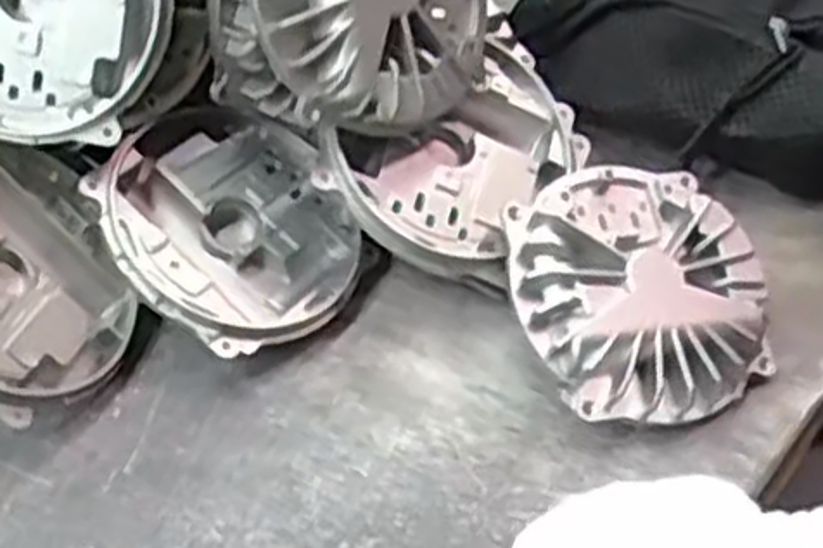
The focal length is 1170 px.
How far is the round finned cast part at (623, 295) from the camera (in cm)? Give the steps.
Opposite edges: (508, 295), (767, 295)
Actual size ≈ 10.4 cm
Size in the image = 767 - 508 = 259 px
Depth = focal length * actual size / size in the image = 1170 * 10.4 / 259 = 47.0 cm
